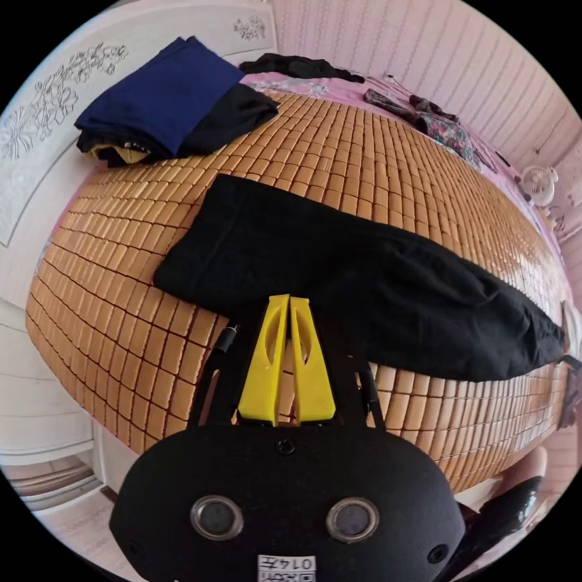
Input: Where in the image do you see any black pants, and how far from the camera (in mm)?
Output: <344, 276>, 191 mm
Input: Do you think pixel <323, 178> or pixel <160, 342> is closer to the camera?
Output: Between pixel <160, 342> and pixel <323, 178>, the nearer to the camera turns out to be pixel <160, 342>.
Input: Give a pixel on the bamboo mat, and its distance along the optical axis in mm.
Output: <135, 290>, 183 mm
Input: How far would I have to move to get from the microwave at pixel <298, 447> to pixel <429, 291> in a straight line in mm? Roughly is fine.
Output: The camera can't see the microwave from here.
